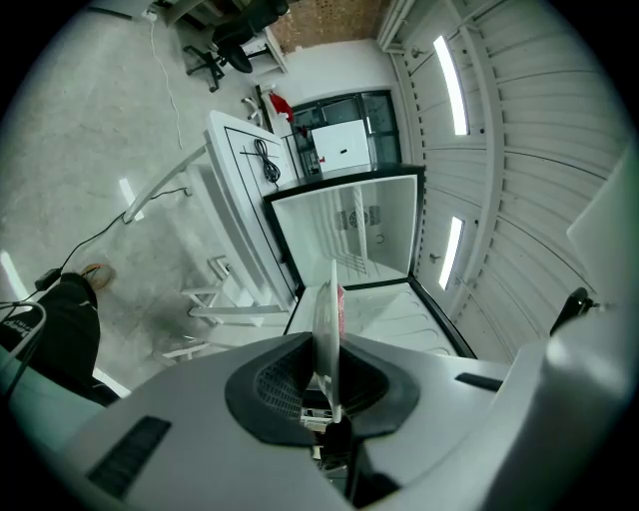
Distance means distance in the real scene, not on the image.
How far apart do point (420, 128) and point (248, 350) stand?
148.17 inches

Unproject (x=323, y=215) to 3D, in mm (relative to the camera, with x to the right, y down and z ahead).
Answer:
(21, -171, 637)

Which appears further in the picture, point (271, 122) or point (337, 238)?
point (271, 122)

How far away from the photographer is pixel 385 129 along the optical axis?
2457 millimetres

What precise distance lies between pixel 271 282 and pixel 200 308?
0.648 metres

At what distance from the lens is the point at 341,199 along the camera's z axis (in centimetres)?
59.2

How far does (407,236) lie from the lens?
0.470 meters

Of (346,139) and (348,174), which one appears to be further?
(346,139)

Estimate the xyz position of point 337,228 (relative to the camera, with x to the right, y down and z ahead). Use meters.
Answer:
(0.085, -0.121, 0.672)

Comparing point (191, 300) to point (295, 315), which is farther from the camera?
point (191, 300)

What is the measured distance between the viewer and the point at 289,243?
1.631 ft

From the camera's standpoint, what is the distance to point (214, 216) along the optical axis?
1.615ft

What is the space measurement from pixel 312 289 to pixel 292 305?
0.409ft

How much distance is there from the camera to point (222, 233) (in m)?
0.527

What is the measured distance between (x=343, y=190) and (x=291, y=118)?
252.4 centimetres

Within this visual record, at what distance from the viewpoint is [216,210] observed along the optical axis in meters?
0.490

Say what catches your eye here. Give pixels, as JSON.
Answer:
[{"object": "plate", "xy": [325, 319]}, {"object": "red food", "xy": [340, 297]}]

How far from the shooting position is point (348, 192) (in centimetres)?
57.2
